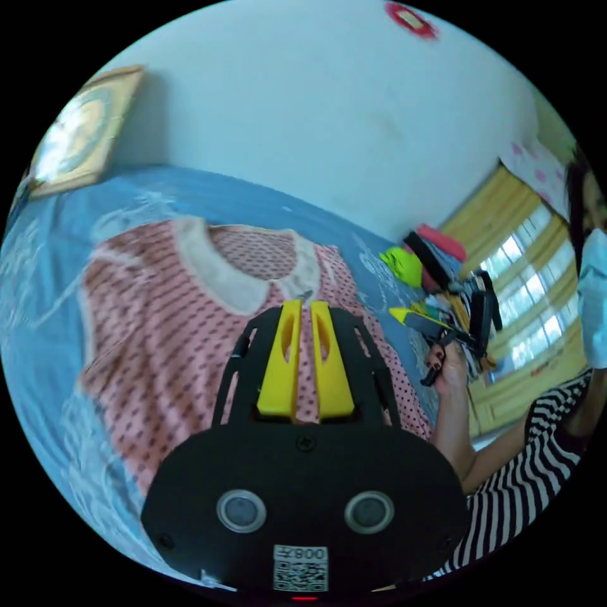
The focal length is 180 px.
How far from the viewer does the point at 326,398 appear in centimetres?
6.6

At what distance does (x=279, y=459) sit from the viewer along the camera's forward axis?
1.66 inches

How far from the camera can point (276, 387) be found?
0.069 meters

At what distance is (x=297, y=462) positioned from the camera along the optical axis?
42 millimetres

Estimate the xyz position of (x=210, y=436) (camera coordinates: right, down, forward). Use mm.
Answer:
(-32, 43, 46)

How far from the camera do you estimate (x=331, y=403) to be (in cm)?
6.5

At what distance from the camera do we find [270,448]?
0.045 m

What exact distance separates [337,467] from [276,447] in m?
0.020

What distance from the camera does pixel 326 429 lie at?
0.051m

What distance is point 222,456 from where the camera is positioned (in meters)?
0.041

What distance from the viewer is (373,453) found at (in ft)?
0.140

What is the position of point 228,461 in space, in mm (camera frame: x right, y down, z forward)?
(-24, 47, 40)

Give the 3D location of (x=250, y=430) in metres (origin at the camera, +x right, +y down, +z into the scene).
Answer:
(-0.018, 0.040, 0.049)
